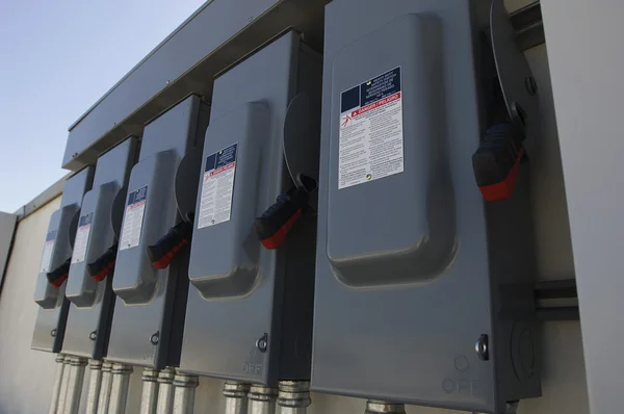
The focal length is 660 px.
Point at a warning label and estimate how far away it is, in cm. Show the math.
Position in the image: (371, 130)
Endpoints: (360, 183), (382, 74)
Apparent span = √((382 - 360)² + (183 - 74)²) = 111 px
True span ≈ 18.1 cm
Distance = focal length × true span / apparent span = 660 × 18.1 / 111 = 107.6 cm
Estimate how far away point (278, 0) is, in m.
1.387
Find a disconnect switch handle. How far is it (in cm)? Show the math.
Position in the image: (498, 161)
Endpoints: (489, 201), (507, 124)
Apparent span = √((507 - 489)² + (201 - 124)²) = 79 px
True span ≈ 10.7 cm
Distance = focal length × true span / apparent span = 660 × 10.7 / 79 = 89.4 cm
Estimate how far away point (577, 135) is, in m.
0.724
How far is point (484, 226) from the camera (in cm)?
93.2
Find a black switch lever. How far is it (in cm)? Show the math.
Position in the image: (284, 213)
Endpoints: (261, 242), (311, 178)
Apparent span = √((311 - 261)² + (242 - 178)²) = 81 px
True span ≈ 14.6 cm
Distance = focal length × true span / apparent span = 660 × 14.6 / 81 = 119.0 cm
